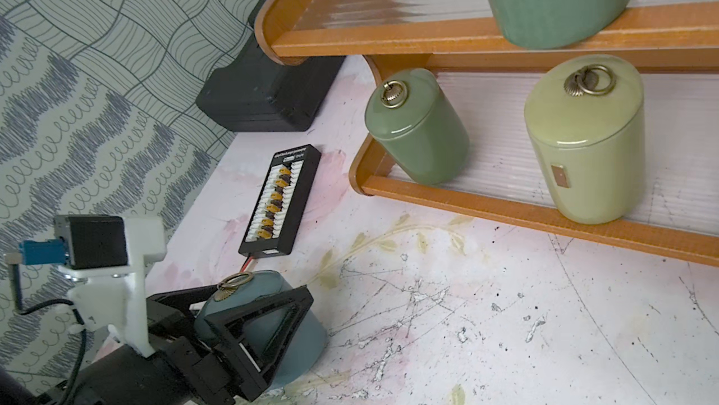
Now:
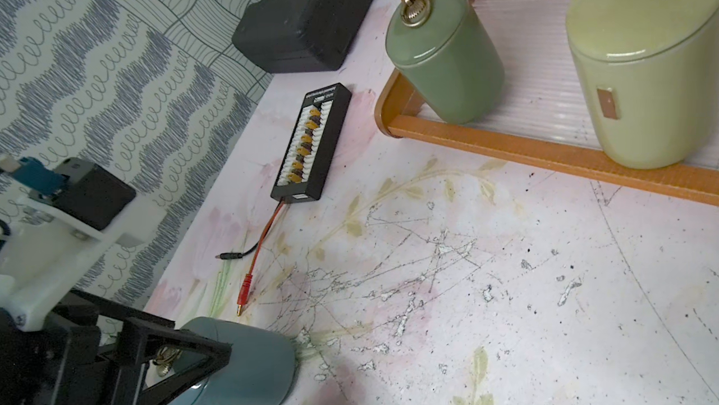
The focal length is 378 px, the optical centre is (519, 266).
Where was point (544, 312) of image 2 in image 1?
[514, 349]
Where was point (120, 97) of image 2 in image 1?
[72, 157]
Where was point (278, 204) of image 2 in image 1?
[246, 259]
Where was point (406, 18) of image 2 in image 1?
[385, 100]
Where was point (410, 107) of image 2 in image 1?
[381, 168]
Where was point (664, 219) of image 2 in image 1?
[610, 264]
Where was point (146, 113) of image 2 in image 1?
[100, 172]
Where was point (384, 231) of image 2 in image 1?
[358, 282]
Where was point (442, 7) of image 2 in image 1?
[417, 91]
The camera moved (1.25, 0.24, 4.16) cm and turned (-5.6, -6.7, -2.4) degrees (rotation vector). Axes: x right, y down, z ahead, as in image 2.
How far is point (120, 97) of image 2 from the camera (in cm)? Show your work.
Same point in image 1: (72, 157)
Lens distortion: small, but non-square pixels can throw off triangulation
Depth ≈ 49.7 cm
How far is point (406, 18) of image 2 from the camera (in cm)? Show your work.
Same point in image 1: (385, 100)
Lens distortion: small, but non-square pixels can throw off triangulation
Depth ≈ 27.8 cm
